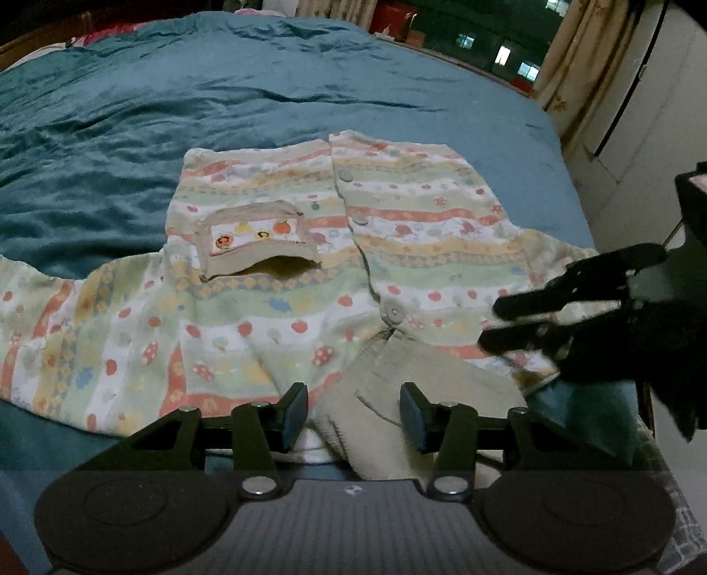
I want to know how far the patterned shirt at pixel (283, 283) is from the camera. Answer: 20.5 cm
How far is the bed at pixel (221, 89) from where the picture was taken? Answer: 41.6 cm
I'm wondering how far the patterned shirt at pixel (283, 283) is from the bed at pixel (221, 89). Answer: 44.2 cm
